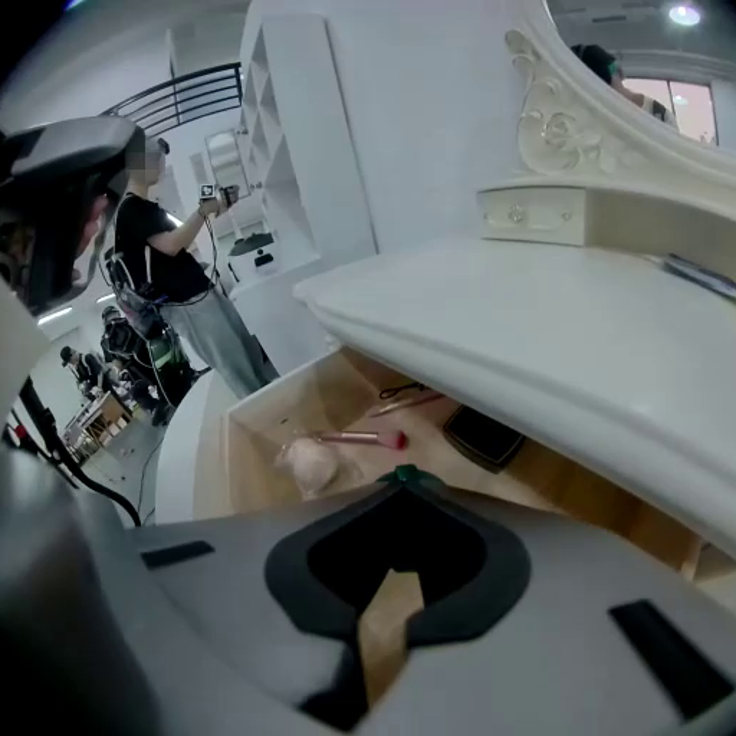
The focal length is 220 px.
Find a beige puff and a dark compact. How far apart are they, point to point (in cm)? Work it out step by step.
Beige puff: at (306, 462), depth ~ 17.4 cm
Dark compact: at (483, 436), depth ~ 17.4 cm
Difference across the image ~ 15.4 cm
Depth difference = 17.4 - 17.4 = 0.0 cm
Straight-line distance = sqrt(difference across the image**2 + depth difference**2) = sqrt(15.4**2 + 0.0**2) = 15.4 cm
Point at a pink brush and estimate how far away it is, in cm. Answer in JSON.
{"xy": [355, 436], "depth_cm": 21.4}
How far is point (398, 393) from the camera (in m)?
0.253
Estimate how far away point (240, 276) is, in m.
1.583
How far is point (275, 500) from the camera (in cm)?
16.7
